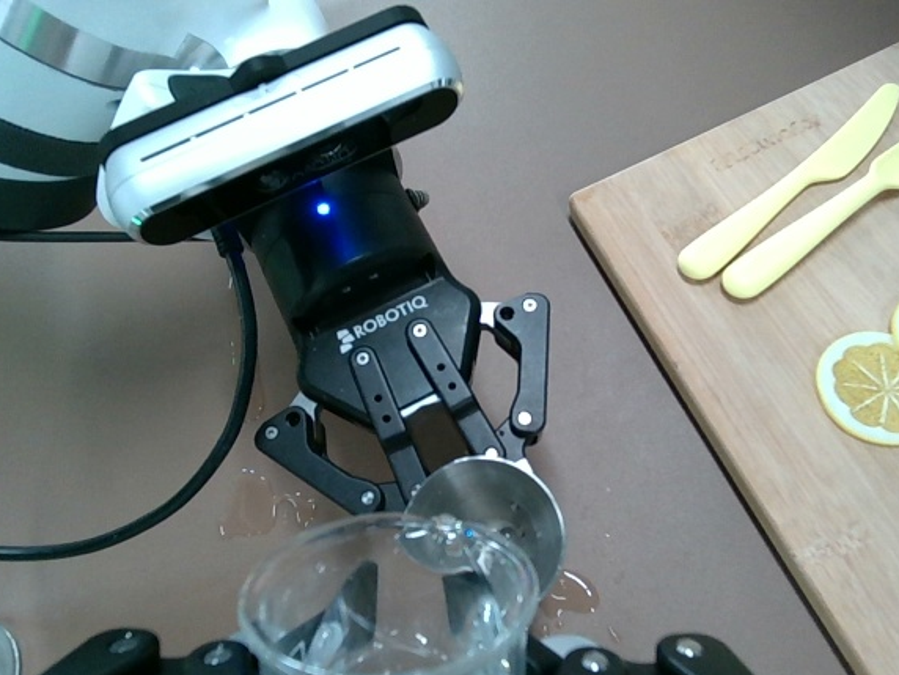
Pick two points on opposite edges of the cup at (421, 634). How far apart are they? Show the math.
Real size ≈ 5.3 cm
Edges: (241, 634), (525, 634)
Size in the image = 525 − 241 = 284 px
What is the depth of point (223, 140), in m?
0.180
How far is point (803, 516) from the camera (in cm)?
28.3
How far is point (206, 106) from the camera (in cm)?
18.4
